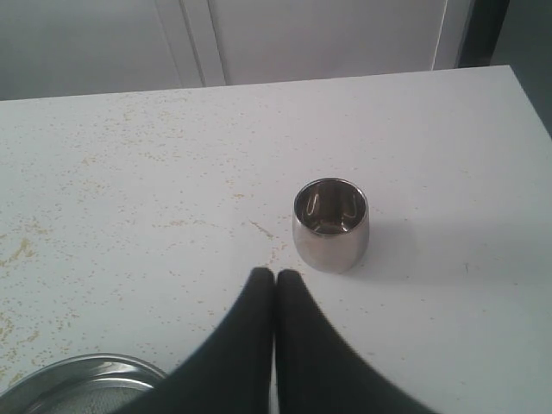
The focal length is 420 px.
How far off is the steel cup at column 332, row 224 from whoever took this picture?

47.0 centimetres.

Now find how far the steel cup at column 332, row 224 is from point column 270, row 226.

7.1 centimetres.

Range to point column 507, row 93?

58.8 centimetres.

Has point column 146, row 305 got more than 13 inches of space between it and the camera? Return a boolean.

True

